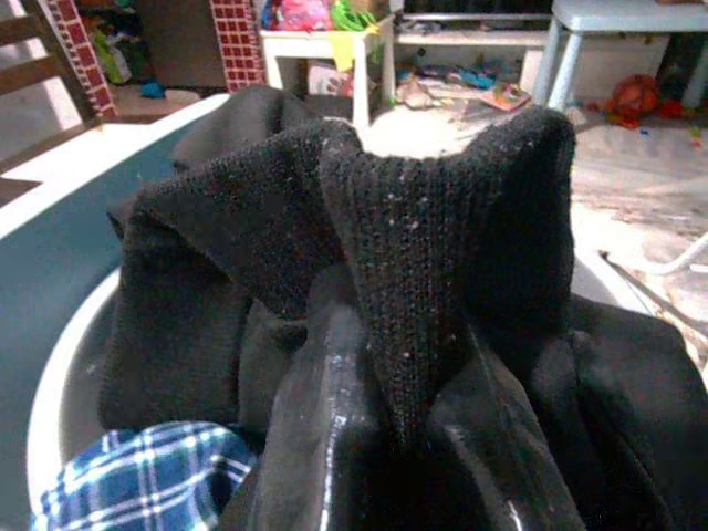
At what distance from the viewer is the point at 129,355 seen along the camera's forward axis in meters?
0.16

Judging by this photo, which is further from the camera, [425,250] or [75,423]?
[75,423]

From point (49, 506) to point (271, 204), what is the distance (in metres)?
0.14

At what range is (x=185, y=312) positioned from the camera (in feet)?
0.49

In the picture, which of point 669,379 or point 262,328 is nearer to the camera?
point 262,328

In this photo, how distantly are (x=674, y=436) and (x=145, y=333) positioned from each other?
8.14 inches

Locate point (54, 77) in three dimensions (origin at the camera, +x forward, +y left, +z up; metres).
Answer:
(0.956, 0.663, 0.419)

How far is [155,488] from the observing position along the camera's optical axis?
141 mm

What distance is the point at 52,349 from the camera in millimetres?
265

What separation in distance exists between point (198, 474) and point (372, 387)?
107mm

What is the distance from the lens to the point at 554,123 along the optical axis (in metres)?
0.08

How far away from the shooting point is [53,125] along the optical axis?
3.303 feet

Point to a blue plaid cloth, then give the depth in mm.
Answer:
(145, 477), 144 mm

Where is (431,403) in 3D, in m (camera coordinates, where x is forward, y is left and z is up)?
(0.060, -0.010, -0.018)

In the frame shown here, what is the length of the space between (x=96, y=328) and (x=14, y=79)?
0.90m

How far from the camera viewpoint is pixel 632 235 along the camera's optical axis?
119.8 centimetres

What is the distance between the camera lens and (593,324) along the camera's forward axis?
214mm

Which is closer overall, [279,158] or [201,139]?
[279,158]
